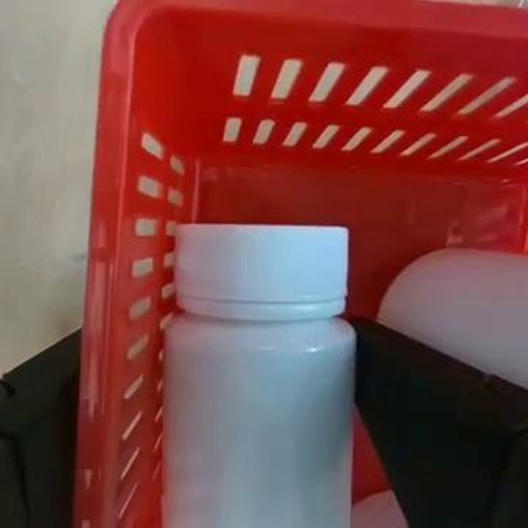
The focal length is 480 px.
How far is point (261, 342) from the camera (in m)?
0.08
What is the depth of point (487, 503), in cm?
6.5
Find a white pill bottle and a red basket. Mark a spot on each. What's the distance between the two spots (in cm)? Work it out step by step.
White pill bottle: pixel (258, 382), depth ≈ 8.4 cm
Red basket: pixel (128, 220), depth ≈ 7.0 cm
Gap in the image plane ≈ 3.4 cm
Depth gap = 8.4 - 7.0 = 1.4 cm
Straight-line distance = √(gap in the image plane² + depth gap²) = √(3.4² + 1.4²) = 3.7 cm
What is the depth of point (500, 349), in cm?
8.4
